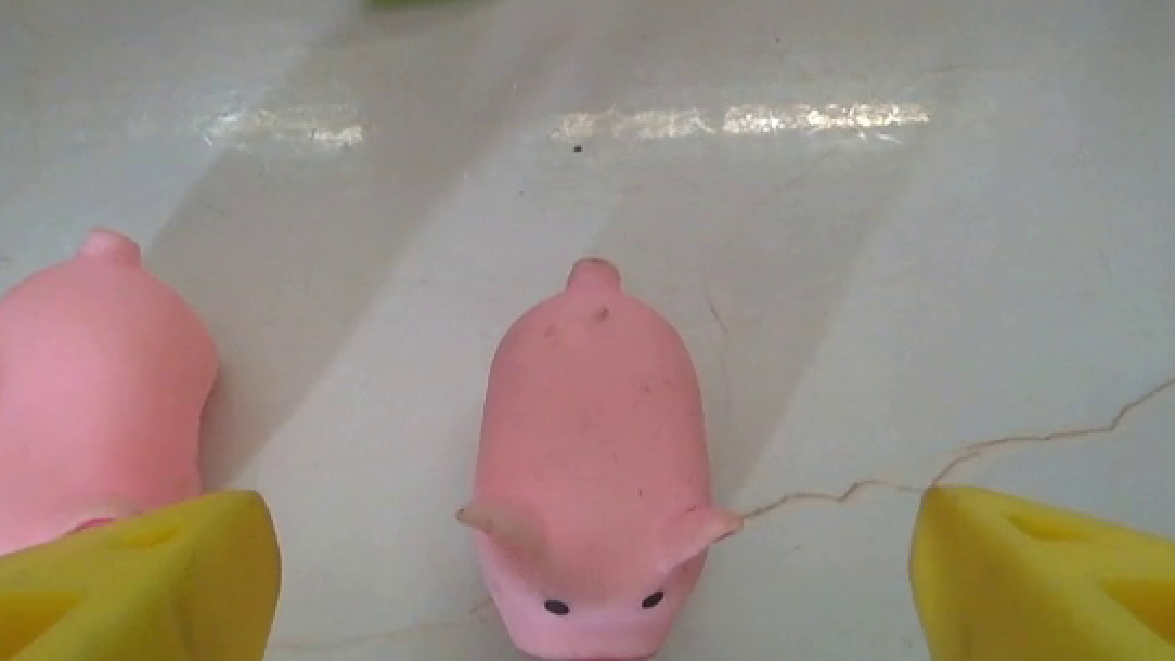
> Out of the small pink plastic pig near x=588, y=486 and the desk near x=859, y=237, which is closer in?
small pink plastic pig
